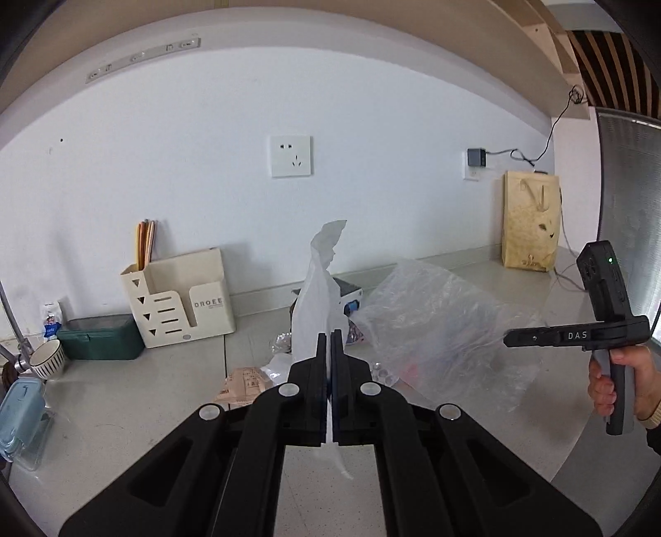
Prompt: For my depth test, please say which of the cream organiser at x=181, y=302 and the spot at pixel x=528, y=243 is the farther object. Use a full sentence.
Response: Between the cream organiser at x=181, y=302 and the spot at pixel x=528, y=243, the more distant from the lens is the spot at pixel x=528, y=243.

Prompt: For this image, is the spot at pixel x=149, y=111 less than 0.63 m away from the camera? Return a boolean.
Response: true

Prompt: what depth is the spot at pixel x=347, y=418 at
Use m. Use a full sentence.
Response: The spot at pixel x=347, y=418 is at a depth of 0.070 m.

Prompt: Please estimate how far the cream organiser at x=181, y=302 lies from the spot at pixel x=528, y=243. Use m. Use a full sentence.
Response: The distance separating the cream organiser at x=181, y=302 and the spot at pixel x=528, y=243 is roughly 1.015 m.

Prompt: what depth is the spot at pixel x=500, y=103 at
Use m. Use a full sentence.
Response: The spot at pixel x=500, y=103 lies at roughly 0.668 m from the camera.

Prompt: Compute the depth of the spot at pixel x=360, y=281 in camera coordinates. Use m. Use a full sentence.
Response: The estimated depth of the spot at pixel x=360, y=281 from the camera is 0.657 m.

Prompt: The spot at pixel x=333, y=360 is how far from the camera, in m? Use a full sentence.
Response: From the lens, the spot at pixel x=333, y=360 is about 0.102 m away.

